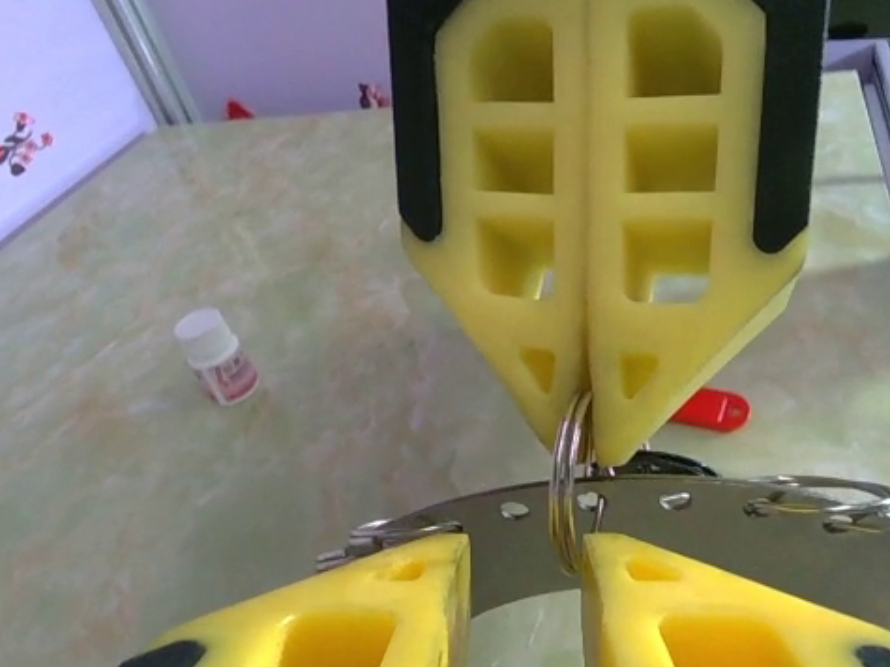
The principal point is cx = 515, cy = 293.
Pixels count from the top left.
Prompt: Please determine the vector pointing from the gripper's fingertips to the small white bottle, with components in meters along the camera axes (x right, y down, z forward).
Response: (-0.160, 0.014, 0.307)

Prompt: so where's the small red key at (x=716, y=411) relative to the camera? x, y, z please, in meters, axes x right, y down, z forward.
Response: (0.092, 0.054, 0.337)

